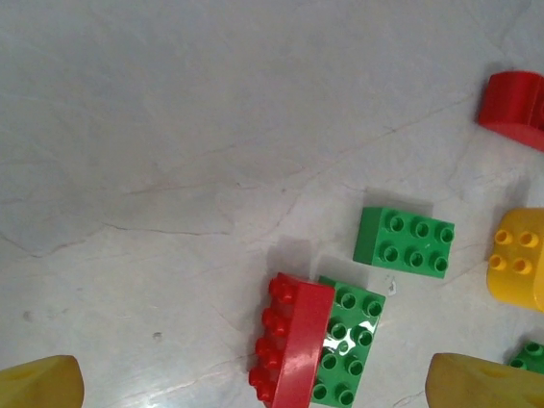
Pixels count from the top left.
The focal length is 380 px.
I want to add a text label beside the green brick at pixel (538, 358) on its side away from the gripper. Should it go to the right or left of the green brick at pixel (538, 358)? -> right
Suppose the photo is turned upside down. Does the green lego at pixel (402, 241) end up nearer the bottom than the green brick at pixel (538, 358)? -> yes
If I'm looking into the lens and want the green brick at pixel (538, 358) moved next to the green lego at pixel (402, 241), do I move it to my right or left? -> right
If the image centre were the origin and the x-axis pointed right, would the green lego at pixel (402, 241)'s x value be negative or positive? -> positive
